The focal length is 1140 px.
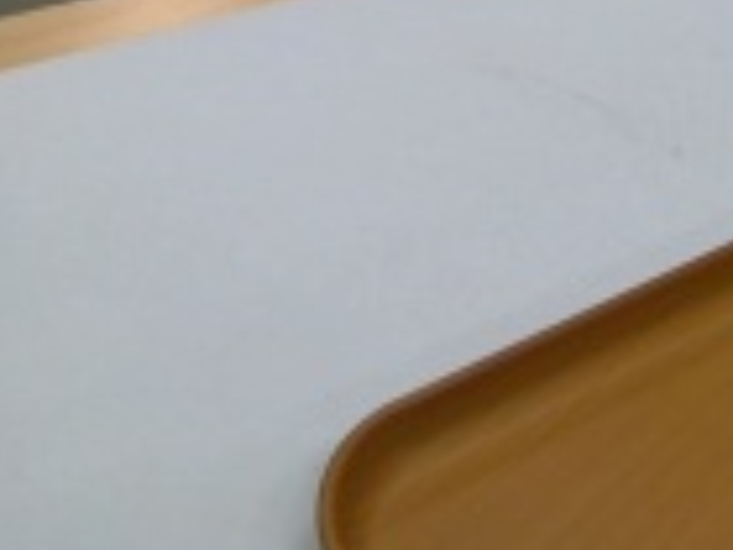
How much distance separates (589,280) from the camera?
285 millimetres

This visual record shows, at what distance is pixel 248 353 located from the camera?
0.856 feet

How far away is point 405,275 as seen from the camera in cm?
28.6

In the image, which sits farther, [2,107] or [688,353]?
[2,107]

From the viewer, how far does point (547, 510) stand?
0.22 metres

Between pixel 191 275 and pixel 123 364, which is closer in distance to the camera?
pixel 123 364

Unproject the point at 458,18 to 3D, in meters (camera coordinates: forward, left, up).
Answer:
(0.417, -0.033, 0.095)

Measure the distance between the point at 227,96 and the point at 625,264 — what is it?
0.14 meters

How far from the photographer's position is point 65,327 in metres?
0.27

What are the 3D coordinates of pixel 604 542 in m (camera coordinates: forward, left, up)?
(0.214, -0.044, -0.049)

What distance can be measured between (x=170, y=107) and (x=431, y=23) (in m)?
0.11

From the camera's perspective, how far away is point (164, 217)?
309 millimetres

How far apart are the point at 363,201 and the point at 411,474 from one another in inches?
4.20

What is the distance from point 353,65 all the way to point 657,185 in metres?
0.12

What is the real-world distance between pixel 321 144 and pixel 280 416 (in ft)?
0.39

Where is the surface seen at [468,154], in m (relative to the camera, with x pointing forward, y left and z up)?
(0.335, -0.030, 0.036)

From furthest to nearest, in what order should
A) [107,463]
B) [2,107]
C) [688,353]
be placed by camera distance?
[2,107] > [688,353] > [107,463]

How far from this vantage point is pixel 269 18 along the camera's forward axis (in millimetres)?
417

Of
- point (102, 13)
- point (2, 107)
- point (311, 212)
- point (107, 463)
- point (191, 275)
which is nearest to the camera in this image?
point (107, 463)

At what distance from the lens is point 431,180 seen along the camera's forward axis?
0.32 meters

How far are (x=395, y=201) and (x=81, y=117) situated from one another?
109 millimetres

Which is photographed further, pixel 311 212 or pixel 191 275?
pixel 311 212

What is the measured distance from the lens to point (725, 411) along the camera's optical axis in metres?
0.24
